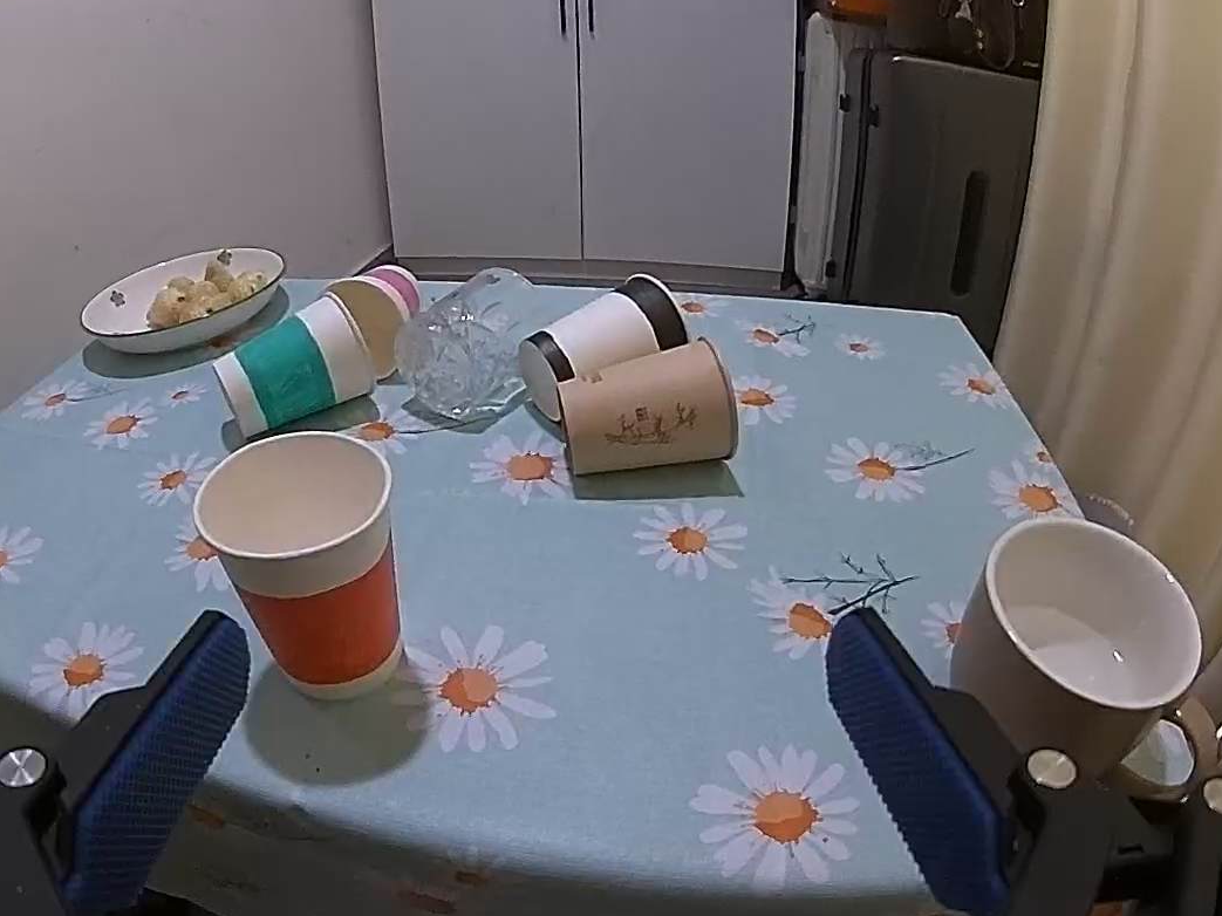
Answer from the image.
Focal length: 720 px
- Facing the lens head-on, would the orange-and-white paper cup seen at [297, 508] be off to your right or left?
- right
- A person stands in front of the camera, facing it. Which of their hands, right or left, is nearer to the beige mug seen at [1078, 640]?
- left
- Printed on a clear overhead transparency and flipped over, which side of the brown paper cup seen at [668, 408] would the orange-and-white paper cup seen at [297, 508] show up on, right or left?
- right
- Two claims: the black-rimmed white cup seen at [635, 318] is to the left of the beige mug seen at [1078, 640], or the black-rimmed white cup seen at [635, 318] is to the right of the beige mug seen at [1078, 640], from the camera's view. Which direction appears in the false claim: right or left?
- right
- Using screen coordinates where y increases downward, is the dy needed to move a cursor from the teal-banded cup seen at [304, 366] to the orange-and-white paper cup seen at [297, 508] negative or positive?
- positive
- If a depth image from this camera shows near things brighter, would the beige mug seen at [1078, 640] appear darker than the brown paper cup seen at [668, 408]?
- no
